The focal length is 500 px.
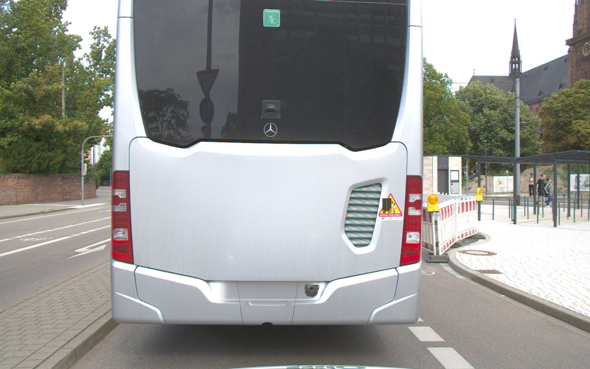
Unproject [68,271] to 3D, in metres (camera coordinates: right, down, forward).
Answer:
(-4.07, 1.51, 8.73)

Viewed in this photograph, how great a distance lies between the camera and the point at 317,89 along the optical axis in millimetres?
3824

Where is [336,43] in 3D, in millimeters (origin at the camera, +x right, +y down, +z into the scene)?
(288, -1030, 3898)

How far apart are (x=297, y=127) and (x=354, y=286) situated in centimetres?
124

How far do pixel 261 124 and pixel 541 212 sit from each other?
22.5 m

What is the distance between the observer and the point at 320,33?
3.74 meters

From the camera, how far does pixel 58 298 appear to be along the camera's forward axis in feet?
19.9

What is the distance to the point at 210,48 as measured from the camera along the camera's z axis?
147 inches

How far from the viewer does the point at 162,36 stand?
378cm

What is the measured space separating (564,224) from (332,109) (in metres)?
16.9

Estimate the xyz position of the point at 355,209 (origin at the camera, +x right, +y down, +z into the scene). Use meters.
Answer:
(0.43, 0.20, 3.83)

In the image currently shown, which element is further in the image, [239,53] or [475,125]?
[475,125]

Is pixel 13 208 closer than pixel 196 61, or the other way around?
pixel 196 61

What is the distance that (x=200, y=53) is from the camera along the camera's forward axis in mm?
3841

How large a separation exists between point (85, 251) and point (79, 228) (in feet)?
26.0

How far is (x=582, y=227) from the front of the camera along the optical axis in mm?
17032

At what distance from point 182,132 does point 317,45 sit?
1.20 meters

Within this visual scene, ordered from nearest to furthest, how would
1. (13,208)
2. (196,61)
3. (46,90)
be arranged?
1. (196,61)
2. (13,208)
3. (46,90)

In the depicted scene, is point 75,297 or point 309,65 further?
point 75,297

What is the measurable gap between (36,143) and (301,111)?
4395cm

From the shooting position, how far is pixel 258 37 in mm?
3776

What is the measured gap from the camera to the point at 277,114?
3.79 m

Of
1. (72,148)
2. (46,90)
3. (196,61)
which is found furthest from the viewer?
(72,148)
